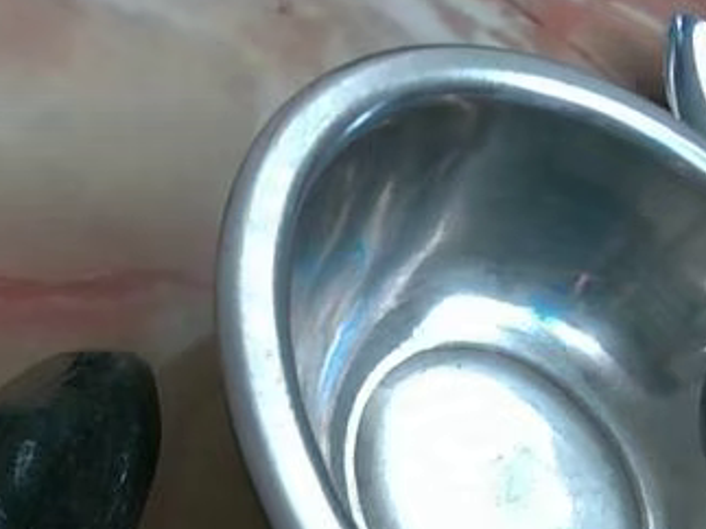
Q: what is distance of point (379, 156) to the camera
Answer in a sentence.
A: From the viewpoint of this photo, point (379, 156) is 12.9 cm away.
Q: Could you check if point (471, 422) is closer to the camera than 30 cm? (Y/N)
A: Y.
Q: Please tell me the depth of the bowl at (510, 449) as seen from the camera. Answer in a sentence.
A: Measured from the camera, the bowl at (510, 449) is 15.0 cm away.
